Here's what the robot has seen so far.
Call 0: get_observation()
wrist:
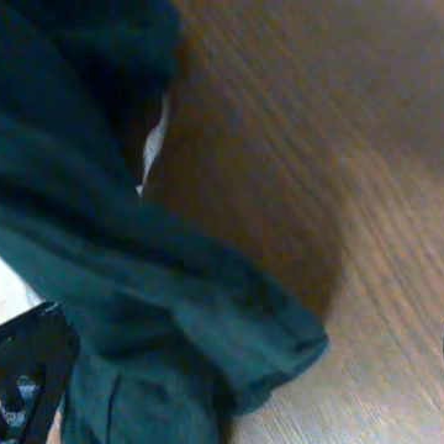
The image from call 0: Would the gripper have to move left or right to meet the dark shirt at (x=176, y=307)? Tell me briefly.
Hmm, left.
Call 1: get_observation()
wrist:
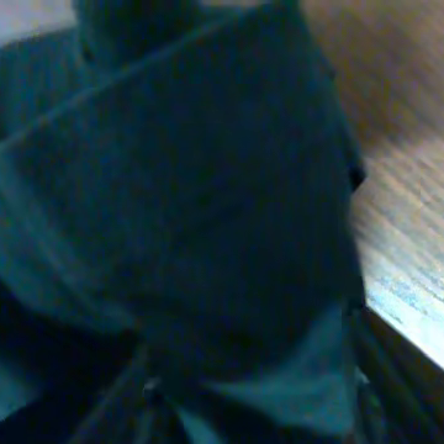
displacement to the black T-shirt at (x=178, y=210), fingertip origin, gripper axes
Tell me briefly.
Estimate: 0.7 inches left, 1.5 inches up and 0.3 inches forward.
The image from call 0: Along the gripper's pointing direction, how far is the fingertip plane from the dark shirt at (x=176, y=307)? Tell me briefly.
About 3.0 inches.
